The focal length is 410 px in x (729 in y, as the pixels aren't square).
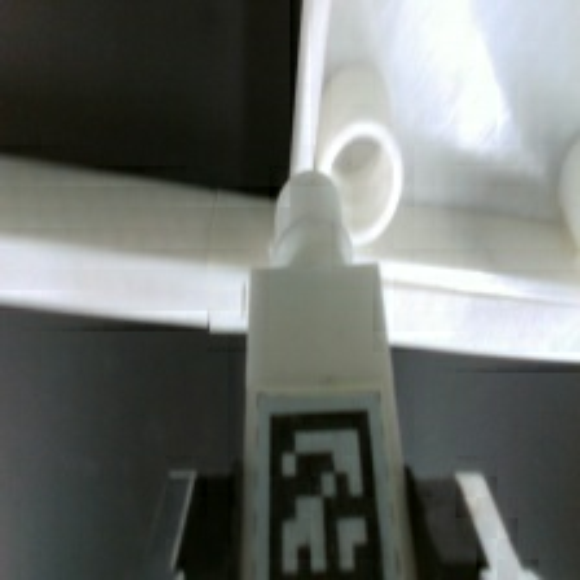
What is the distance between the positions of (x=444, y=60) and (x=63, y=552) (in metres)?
0.296

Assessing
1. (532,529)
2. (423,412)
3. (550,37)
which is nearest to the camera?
(550,37)

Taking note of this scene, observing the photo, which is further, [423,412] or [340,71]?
[423,412]

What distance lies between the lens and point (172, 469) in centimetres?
26.0

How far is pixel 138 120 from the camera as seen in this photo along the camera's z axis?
17.3 centimetres

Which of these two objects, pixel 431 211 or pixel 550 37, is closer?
pixel 550 37

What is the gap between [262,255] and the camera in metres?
0.175

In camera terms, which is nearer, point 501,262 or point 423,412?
point 501,262

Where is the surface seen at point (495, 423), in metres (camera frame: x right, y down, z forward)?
(0.127, 0.049, 0.258)

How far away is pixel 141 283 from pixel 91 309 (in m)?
0.024

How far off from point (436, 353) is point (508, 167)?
72 mm

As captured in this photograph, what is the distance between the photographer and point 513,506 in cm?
29.4

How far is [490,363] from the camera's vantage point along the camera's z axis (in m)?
0.239

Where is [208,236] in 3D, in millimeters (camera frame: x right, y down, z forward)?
(-37, -12, 175)

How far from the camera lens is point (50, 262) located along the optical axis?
0.166 m

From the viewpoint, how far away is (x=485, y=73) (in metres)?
0.168

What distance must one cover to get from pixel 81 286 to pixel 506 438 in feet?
0.821

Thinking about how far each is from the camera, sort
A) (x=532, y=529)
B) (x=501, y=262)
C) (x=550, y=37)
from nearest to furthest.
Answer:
(x=550, y=37) → (x=501, y=262) → (x=532, y=529)

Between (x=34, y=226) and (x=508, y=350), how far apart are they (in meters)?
0.210

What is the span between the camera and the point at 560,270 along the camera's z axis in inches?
7.42

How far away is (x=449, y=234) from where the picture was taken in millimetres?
190

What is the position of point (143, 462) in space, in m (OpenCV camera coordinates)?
(-0.094, 0.062, 0.255)

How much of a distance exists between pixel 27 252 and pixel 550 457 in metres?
0.307
